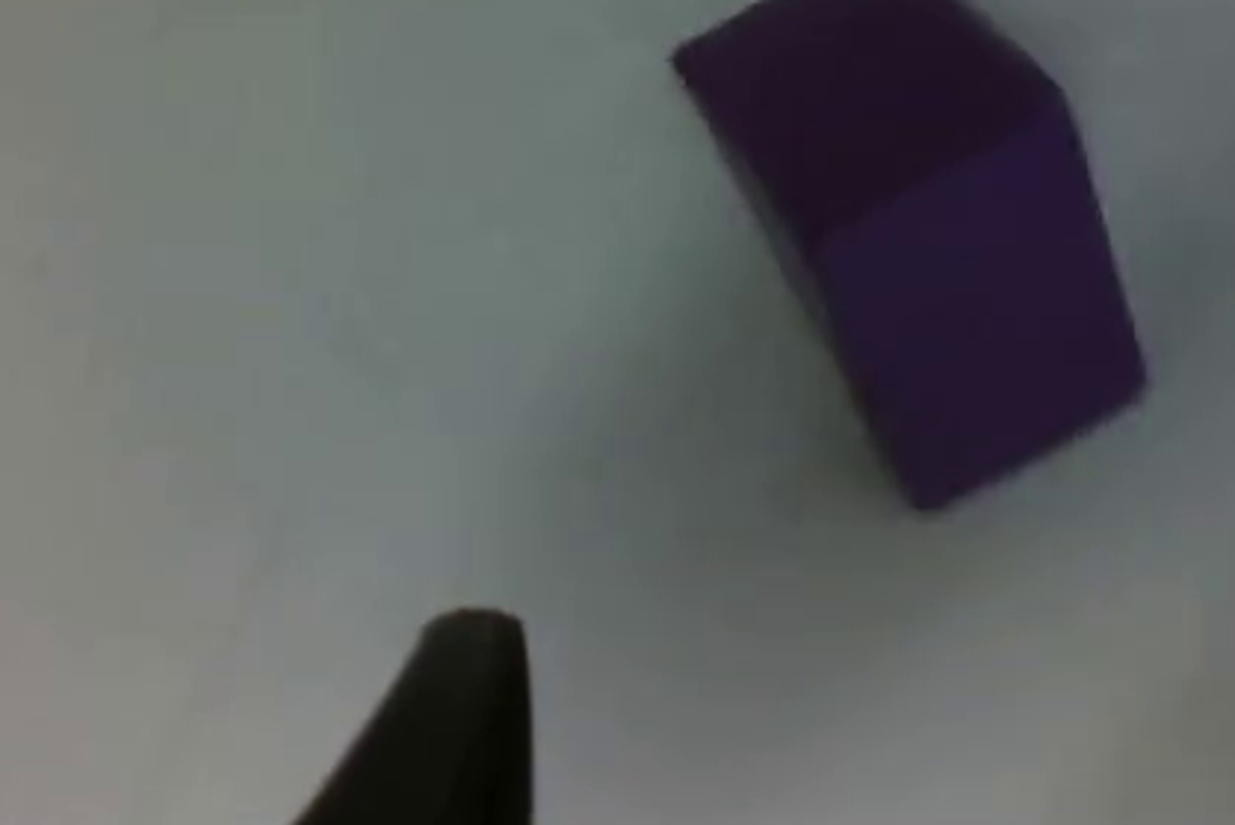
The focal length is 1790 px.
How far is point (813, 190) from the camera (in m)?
0.173
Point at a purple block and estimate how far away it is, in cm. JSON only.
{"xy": [905, 155], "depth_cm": 17.2}
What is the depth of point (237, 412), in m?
0.200
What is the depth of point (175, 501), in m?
0.199
